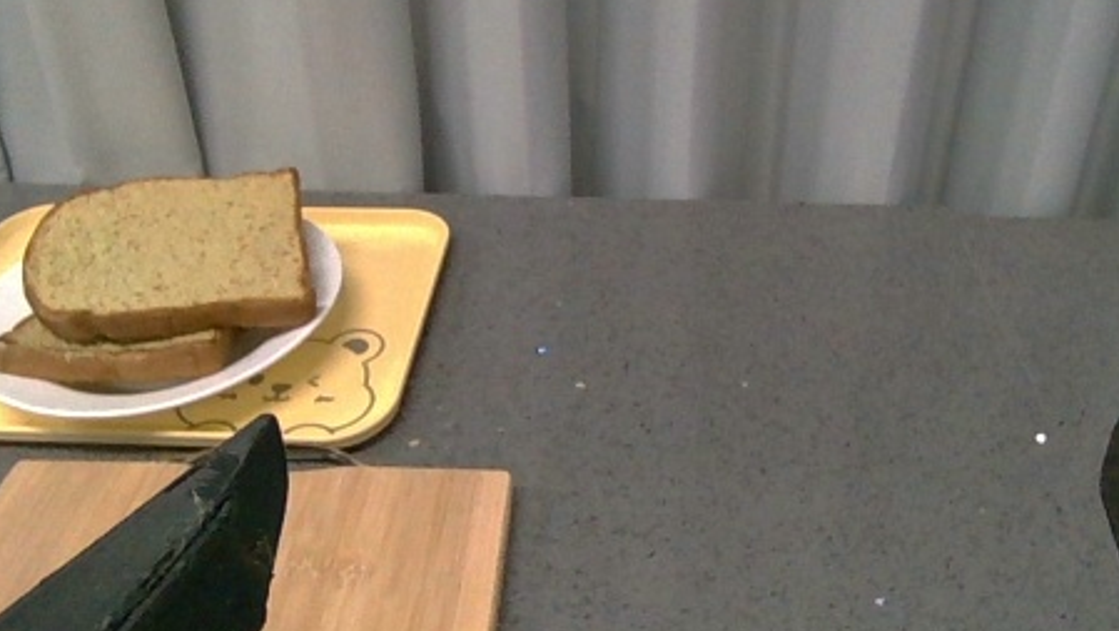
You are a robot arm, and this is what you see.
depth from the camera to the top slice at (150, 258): 51.9 centimeters
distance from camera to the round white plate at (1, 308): 56.0 centimeters
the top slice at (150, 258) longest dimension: 14.4 centimeters
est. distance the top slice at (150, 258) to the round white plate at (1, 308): 11.5 centimeters
